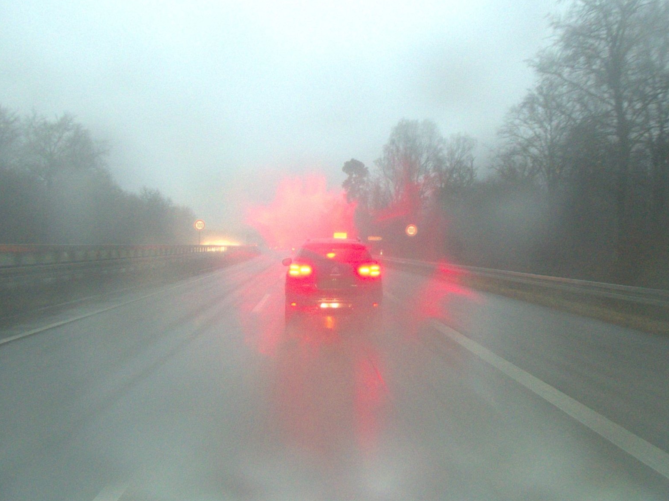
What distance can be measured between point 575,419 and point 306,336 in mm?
5545

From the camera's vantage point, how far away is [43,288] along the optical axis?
18553mm

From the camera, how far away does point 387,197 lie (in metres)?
48.1

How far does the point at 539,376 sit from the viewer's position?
8148 mm

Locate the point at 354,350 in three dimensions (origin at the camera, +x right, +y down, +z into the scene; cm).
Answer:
(33, 158, 1149)

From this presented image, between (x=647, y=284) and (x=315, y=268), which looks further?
(x=647, y=284)

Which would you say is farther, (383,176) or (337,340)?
(383,176)

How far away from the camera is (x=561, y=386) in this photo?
7.69 metres

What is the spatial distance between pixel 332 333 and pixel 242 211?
37.0 metres

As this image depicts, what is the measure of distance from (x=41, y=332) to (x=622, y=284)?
18.4 meters

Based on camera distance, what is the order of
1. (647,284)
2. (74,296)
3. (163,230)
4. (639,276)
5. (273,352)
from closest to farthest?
(273,352) → (74,296) → (647,284) → (639,276) → (163,230)

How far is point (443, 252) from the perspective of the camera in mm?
47752

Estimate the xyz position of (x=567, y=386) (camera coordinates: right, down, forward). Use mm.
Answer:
(2572, 1436, 7684)

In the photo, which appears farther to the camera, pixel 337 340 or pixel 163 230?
pixel 163 230

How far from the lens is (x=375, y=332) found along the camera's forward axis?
38.0ft

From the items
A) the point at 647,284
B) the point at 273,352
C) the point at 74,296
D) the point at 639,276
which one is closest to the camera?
the point at 273,352

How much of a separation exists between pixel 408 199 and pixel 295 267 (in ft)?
122

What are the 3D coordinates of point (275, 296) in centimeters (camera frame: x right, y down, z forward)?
(-97, 73, 1150)

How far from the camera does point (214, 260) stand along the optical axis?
47490 millimetres

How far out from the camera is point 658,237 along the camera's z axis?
2121 cm

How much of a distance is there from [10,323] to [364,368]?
6.72 m

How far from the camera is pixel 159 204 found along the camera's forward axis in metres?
46.7

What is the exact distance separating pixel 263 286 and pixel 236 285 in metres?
36.6
